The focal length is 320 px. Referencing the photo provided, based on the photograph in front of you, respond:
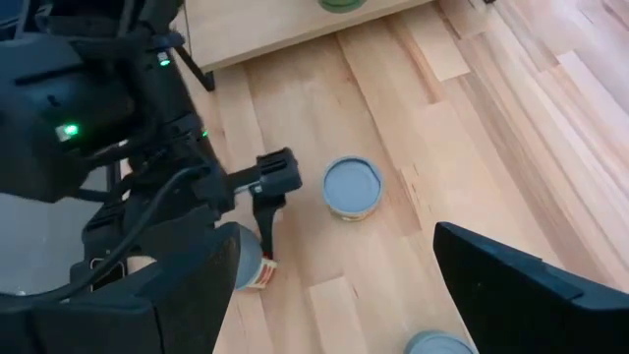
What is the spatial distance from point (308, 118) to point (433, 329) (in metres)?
0.27

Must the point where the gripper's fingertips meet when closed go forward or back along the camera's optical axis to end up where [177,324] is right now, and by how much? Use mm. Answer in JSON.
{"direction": "back", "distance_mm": 43}

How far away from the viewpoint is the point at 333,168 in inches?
13.47

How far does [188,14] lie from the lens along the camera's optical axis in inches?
17.01

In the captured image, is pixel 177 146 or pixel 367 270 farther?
pixel 367 270

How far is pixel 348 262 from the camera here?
1.099 ft

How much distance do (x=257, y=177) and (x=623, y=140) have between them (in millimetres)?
385

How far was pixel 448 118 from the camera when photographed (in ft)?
1.23

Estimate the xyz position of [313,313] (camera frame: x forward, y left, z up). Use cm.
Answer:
(32.3, -0.1, -13.6)

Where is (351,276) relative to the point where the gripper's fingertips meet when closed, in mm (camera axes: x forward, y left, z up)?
(221, -30, -82)

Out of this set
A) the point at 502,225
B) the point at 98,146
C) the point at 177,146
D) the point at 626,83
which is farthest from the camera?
the point at 626,83

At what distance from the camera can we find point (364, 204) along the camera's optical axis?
32.7cm

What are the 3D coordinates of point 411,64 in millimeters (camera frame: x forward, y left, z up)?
(407, -128, 148)

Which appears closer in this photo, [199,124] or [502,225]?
[199,124]

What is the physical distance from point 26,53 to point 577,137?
46.8 centimetres

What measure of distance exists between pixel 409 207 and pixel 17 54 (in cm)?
32.6

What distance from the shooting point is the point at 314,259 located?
0.34m

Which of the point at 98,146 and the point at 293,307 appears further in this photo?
the point at 293,307

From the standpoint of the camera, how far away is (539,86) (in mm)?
371

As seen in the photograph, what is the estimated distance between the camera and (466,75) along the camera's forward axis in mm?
390

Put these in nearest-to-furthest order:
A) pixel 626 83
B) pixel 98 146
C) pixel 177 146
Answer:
pixel 98 146 → pixel 177 146 → pixel 626 83

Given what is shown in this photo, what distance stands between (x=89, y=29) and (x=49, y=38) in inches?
0.87

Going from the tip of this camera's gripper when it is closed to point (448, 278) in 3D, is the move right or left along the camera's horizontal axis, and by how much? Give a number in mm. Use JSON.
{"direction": "right", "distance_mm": 32}

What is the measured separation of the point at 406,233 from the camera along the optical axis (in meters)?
0.34

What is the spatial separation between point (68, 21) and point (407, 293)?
0.34m

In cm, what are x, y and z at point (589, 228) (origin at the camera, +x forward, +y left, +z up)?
(31.1, -27.4, -4.8)

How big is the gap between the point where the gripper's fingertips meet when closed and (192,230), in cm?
13.4
